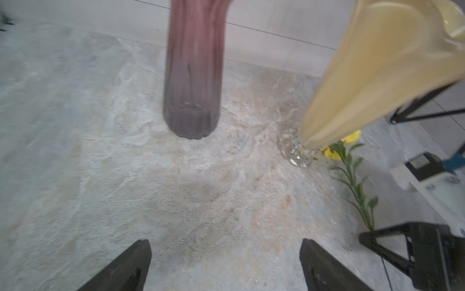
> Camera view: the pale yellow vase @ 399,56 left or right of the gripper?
right
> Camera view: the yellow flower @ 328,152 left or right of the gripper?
right
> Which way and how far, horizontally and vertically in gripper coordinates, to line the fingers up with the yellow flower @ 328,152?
21.5 centimetres to the right, 6.9 centimetres down
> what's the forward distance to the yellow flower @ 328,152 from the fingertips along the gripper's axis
24.3 centimetres
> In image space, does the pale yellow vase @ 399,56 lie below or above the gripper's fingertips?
above
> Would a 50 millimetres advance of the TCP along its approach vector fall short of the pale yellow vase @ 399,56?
yes
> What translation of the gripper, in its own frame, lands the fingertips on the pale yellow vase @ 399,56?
15.4 centimetres to the right, 9.3 centimetres up, 10.2 centimetres forward
